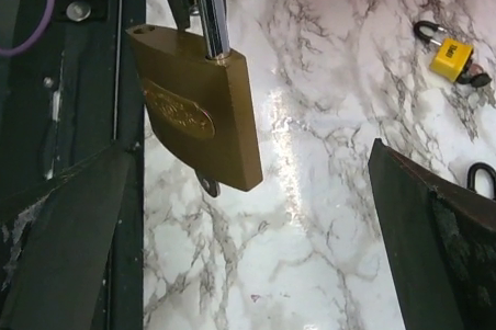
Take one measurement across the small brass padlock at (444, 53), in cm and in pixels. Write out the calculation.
Actual size ≈ 10.4 cm
Endpoints: (416, 36), (489, 81)
Size in pixels = √((489 - 416)² + (81 - 36)²) = 86 px
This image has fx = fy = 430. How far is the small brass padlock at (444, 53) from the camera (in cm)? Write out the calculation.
Depth = focal length × actual size / size in pixels = 430 × 10.4 / 86 = 52.0 cm
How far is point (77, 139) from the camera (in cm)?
48.1
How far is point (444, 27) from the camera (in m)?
0.562
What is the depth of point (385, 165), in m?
0.130
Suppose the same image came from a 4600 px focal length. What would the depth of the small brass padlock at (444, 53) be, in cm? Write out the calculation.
Depth = focal length × actual size / size in pixels = 4600 × 10.4 / 86 = 556.3 cm
